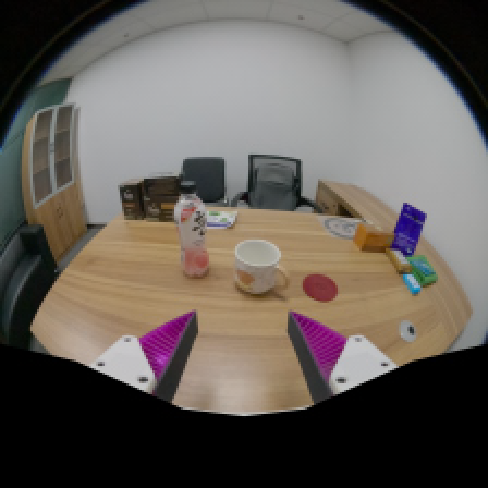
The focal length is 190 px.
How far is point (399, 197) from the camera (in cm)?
97.0
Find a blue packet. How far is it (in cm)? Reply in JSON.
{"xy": [406, 242], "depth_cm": 52.4}
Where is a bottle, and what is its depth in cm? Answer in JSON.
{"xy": [190, 212], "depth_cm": 33.7}
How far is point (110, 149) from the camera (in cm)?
149.2
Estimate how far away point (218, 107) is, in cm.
140.0
